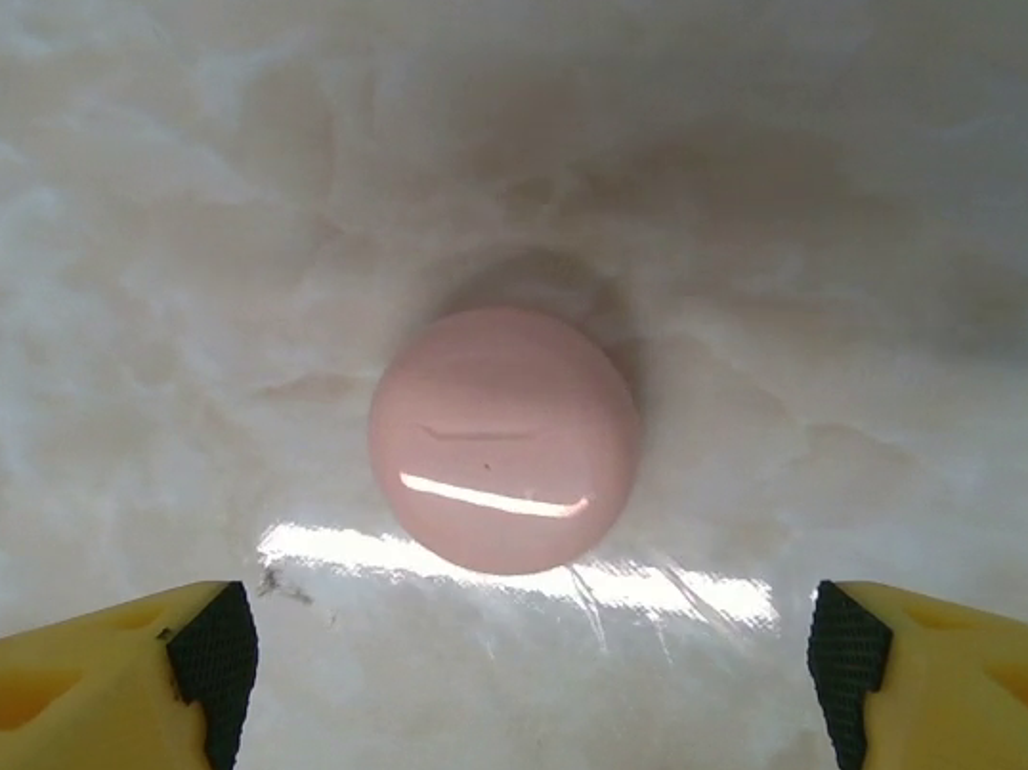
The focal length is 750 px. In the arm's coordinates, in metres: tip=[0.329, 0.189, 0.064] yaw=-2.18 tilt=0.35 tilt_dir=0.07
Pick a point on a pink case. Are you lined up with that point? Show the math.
Pink case: at (505, 438)
Where the gripper would land: (578, 509)
Error right in the picture ≈ -0.012 m
Error up in the picture ≈ 0.011 m
Picture right, in the arm's axes = (cos(yaw), sin(yaw)) = (cos(-2.18), sin(-2.18)) = (-0.572, -0.820)
Picture up, in the arm's axes = (-sin(yaw), cos(yaw)) = (0.820, -0.572)
Move = error right × picture right + error up × picture up = -0.012 × (-0.572, -0.820) + 0.011 × (0.820, -0.572) = (0.016, 0.004) m
New position = tip + move = (0.329, 0.189) + (0.016, 0.004) = (0.345, 0.193) m
Length of the move = √(0.016² + 0.004²) = 0.016 m
Lined up (within 0.02 m)? 0.016 < 0.02, so yes
